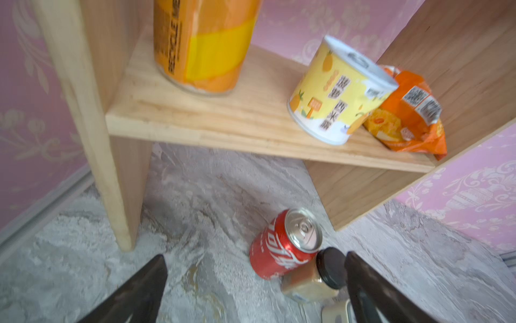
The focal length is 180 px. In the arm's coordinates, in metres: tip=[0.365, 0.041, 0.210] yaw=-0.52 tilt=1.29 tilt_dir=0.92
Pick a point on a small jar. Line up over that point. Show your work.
Small jar: pixel (314, 281)
Where the gripper would land: (192, 314)
Offset right in the picture ~ 0.126 m
Offset up in the picture ~ 0.025 m
Picture right, in the arm's axes = (cos(yaw), sin(yaw)) = (cos(-0.52), sin(-0.52)) = (0.868, -0.497)
Picture up, in the arm's axes = (-sin(yaw), cos(yaw)) = (0.497, 0.868)
Move = offset right * picture right + offset up * picture up = 0.126 * (0.868, -0.497) + 0.025 * (0.497, 0.868) = (0.122, -0.041) m
New position = tip + move = (0.365, 0.041) + (0.122, -0.041) = (0.487, 0.000) m
Length of the move = sqrt(0.122**2 + (-0.041)**2) = 0.129 m
Lined up to begin with (within 0.02 m)? 0.129 >= 0.02, so no
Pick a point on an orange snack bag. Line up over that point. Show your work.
Orange snack bag: pixel (404, 123)
Where the gripper would land: (192, 314)
Offset right in the picture ~ 0.155 m
Offset up in the picture ~ 0.134 m
Picture right, in the arm's axes = (cos(yaw), sin(yaw)) = (cos(-0.52), sin(-0.52)) = (0.868, -0.497)
Picture up, in the arm's axes = (-sin(yaw), cos(yaw)) = (0.497, 0.868)
Move = offset right * picture right + offset up * picture up = 0.155 * (0.868, -0.497) + 0.134 * (0.497, 0.868) = (0.201, 0.039) m
New position = tip + move = (0.365, 0.041) + (0.201, 0.039) = (0.566, 0.080) m
Length of the move = sqrt(0.201**2 + 0.039**2) = 0.205 m
Lined up to begin with (within 0.02 m)? 0.205 >= 0.02, so no
